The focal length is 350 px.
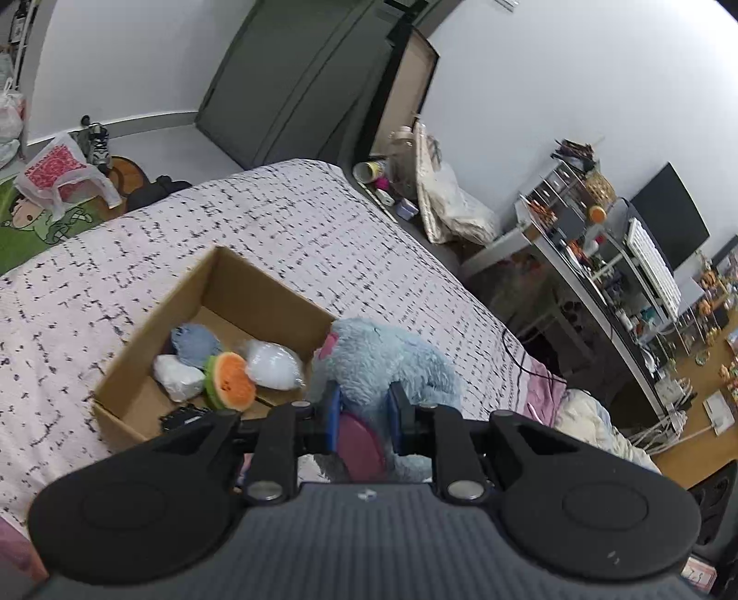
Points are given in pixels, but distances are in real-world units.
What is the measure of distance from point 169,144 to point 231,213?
3.783 ft

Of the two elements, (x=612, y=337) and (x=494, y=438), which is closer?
(x=494, y=438)

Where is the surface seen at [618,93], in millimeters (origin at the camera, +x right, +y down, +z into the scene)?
(862, -729, 754)

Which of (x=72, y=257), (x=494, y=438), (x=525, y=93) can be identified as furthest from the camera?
(x=525, y=93)

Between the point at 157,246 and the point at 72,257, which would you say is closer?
the point at 72,257

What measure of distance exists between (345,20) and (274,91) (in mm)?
438

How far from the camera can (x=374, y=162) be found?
947mm

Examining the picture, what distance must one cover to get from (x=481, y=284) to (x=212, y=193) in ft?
3.014

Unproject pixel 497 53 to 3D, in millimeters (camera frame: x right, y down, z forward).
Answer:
(456, -876, 877)

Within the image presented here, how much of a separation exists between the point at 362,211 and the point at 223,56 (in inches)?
49.73

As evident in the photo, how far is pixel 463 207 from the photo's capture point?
977 millimetres

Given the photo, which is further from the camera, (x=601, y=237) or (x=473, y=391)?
(x=601, y=237)

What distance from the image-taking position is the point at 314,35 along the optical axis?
1.050 m

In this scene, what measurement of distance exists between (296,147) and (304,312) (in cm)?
120.7

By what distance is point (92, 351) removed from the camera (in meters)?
0.259

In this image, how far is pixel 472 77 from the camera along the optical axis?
3.140 feet

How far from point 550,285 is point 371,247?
0.746 metres

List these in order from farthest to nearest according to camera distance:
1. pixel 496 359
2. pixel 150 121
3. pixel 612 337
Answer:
pixel 150 121, pixel 612 337, pixel 496 359

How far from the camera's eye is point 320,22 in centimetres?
101.2

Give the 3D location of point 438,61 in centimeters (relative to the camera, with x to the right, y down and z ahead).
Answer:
(26.0, -87.2, 96.9)

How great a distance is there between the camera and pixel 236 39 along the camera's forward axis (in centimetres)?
114.0

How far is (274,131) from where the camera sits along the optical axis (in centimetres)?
131.7

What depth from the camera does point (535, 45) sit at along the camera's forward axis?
80.7 cm
